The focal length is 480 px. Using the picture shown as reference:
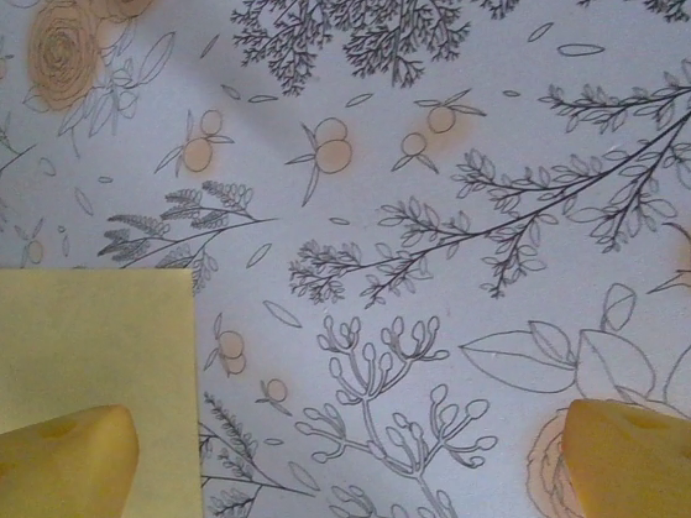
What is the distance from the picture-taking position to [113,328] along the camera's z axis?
6.78 inches

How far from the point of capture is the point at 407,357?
0.126 metres

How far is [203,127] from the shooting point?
5.87 inches

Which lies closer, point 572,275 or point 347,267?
point 572,275

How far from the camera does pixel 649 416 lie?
0.082 meters

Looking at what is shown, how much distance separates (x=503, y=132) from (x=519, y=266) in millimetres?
31

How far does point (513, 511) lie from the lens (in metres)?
0.117

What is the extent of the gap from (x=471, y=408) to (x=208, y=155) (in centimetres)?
10.5

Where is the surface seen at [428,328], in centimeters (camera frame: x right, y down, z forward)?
(2.1, 1.7, 12.3)

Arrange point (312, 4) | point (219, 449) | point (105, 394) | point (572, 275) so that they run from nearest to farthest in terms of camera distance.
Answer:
point (572, 275), point (312, 4), point (219, 449), point (105, 394)

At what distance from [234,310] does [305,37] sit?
3.25 inches

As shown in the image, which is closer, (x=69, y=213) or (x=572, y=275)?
(x=572, y=275)

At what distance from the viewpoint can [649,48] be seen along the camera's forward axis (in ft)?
0.323

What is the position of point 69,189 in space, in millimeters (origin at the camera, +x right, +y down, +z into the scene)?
(-103, -26, 177)

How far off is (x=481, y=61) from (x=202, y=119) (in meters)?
0.085

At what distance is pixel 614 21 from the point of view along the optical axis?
101 millimetres

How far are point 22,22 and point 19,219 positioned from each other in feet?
0.253

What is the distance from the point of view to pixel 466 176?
0.116 m

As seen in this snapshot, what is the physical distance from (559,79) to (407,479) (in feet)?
0.345

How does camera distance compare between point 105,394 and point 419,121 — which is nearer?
point 419,121

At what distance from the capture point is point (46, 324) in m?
0.189

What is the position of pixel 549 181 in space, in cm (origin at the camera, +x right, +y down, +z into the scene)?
(4.6, -1.8, 10.9)

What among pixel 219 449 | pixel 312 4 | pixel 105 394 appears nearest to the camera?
pixel 312 4
